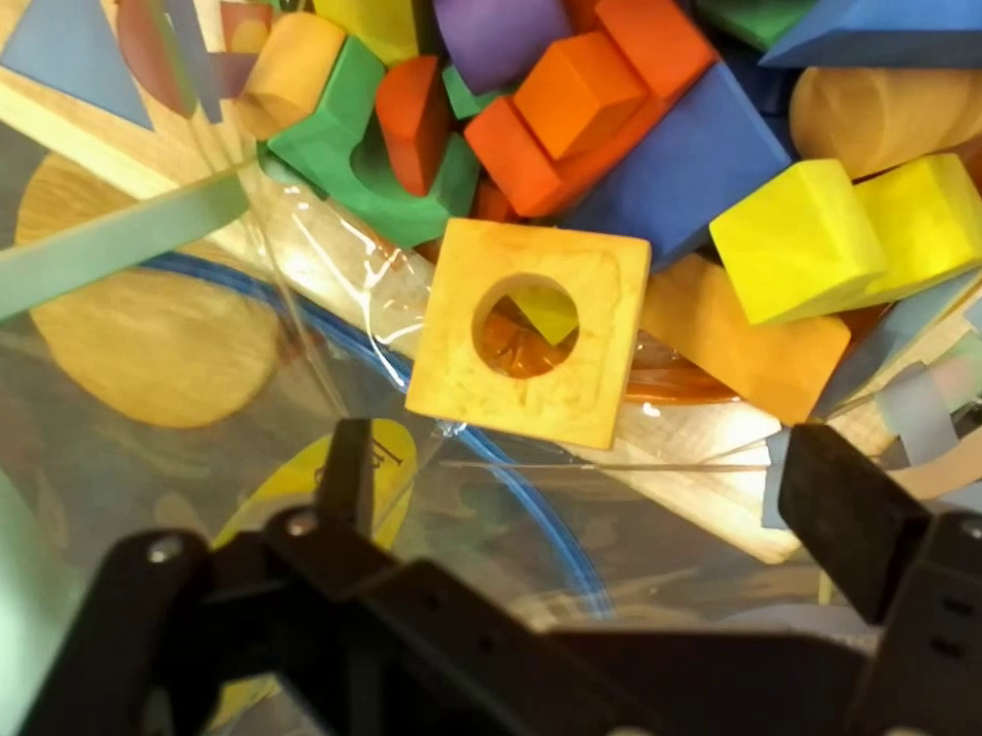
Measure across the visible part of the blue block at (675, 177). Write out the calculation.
True span ≈ 3.5 cm
Edges: (640, 142), (715, 217)
Span in the image = sqrt((715 - 640)^2 + (217 - 142)^2) = 106 px
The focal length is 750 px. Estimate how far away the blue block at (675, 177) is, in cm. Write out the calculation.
Distance from the camera = focal length * true span / span in the image = 750 * 3.5 / 106 = 24.8 cm
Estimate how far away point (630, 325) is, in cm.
25.5
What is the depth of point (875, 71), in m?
0.215
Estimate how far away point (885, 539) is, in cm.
12.5
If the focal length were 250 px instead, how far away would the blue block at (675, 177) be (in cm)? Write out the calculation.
Distance from the camera = focal length * true span / span in the image = 250 * 3.5 / 106 = 8.3 cm
